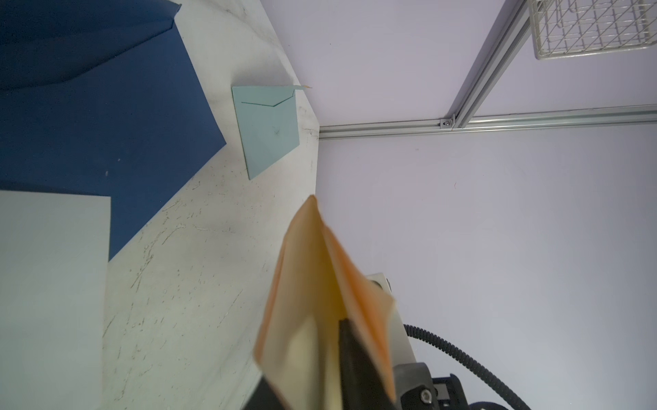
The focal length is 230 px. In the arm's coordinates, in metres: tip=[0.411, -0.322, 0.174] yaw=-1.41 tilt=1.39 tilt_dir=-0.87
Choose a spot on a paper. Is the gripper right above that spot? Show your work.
Paper: at (265, 106)
Going straight down, the gripper lands at: (323, 332)
Gap right in the picture ≈ 0.226 m (measured in the arm's xy plane; from this camera angle, the point appears left of the landing spot)
Gap up in the picture ≈ 0.206 m
Picture right, in the arm's axes = (cos(yaw), sin(yaw)) = (cos(-1.41), sin(-1.41)) = (0.160, -0.987)
Picture up, in the arm's axes = (-sin(yaw), cos(yaw)) = (0.987, 0.160)
Move = gap right * picture right + gap up * picture up = 0.226 * (0.160, -0.987) + 0.206 * (0.987, 0.160) = (0.239, -0.190) m
Goal = tip + move = (0.411, -0.322) + (0.239, -0.190) = (0.650, -0.512) m
Length of the move = sqrt(0.239^2 + (-0.190)^2) = 0.305 m
Lined up (within 0.02 m)? 0.305 >= 0.02, so no
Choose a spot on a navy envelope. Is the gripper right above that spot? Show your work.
Navy envelope: at (108, 125)
Going straight down, the gripper lands at: (323, 332)
Gap right in the picture ≈ 0.018 m (measured in the arm's xy plane; from this camera angle, the point appears left of the landing spot)
Gap up in the picture ≈ 0.100 m
Picture right, in the arm's axes = (cos(yaw), sin(yaw)) = (cos(-1.41), sin(-1.41)) = (0.160, -0.987)
Picture up, in the arm's axes = (-sin(yaw), cos(yaw)) = (0.987, 0.160)
Move = gap right * picture right + gap up * picture up = 0.018 * (0.160, -0.987) + 0.100 * (0.987, 0.160) = (0.102, -0.002) m
Goal = tip + move = (0.411, -0.322) + (0.102, -0.002) = (0.513, -0.324) m
Length of the move = sqrt(0.102^2 + (-0.002)^2) = 0.102 m
Lined up (within 0.02 m)? 0.102 >= 0.02, so no
